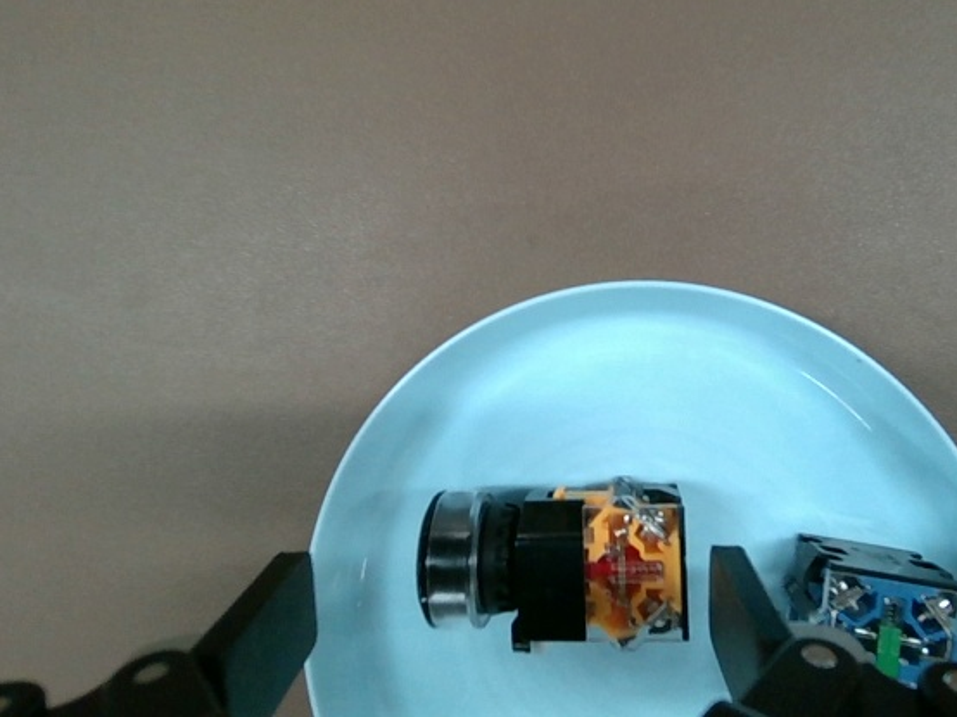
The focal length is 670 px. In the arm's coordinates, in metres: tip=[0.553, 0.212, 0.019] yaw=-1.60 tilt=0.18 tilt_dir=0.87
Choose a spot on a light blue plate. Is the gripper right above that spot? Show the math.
Light blue plate: pixel (709, 389)
Going straight down, the gripper lands at: (517, 562)
Error right in the picture ≈ 0.049 m
Error up in the picture ≈ 0.039 m
Picture right, in the arm's axes = (cos(yaw), sin(yaw)) = (cos(-1.60), sin(-1.60)) = (-0.029, -1.000)
Picture up, in the arm's axes = (-sin(yaw), cos(yaw)) = (1.000, -0.029)
Move = error right × picture right + error up × picture up = 0.049 × (-0.029, -1.000) + 0.039 × (1.000, -0.029) = (0.038, -0.050) m
New position = tip + move = (0.553, 0.212) + (0.038, -0.050) = (0.591, 0.162) m
Distance to move = √(0.038² + (-0.050)²) = 0.063 m
Lined up (within 0.02 m)? 0.063 ≥ 0.02, so no
